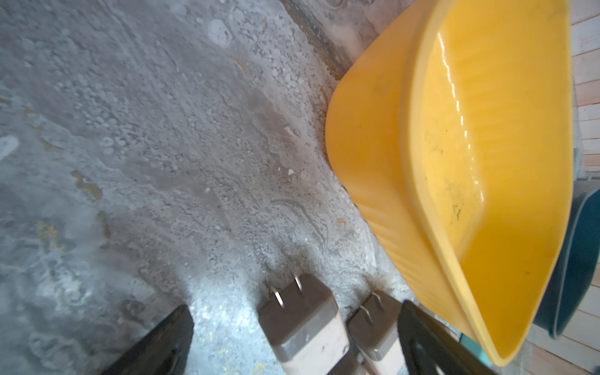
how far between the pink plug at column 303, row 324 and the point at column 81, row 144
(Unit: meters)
approx 0.118 m
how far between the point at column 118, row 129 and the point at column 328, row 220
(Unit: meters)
approx 0.115 m
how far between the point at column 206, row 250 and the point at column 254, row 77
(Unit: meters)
approx 0.084 m
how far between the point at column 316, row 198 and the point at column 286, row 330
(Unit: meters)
approx 0.069 m
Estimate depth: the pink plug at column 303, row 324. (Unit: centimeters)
About 10.6 cm.
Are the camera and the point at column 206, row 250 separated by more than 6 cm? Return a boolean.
True
